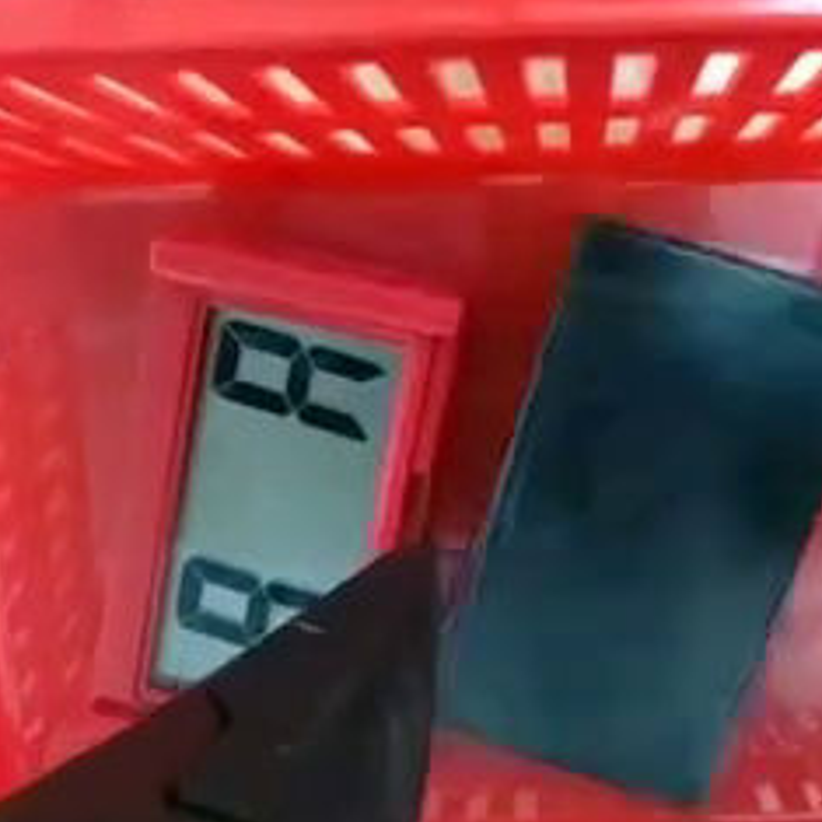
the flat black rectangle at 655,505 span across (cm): 3.4
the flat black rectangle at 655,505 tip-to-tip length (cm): 6.2
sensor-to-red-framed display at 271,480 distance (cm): 13.0
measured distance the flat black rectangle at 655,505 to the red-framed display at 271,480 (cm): 4.4
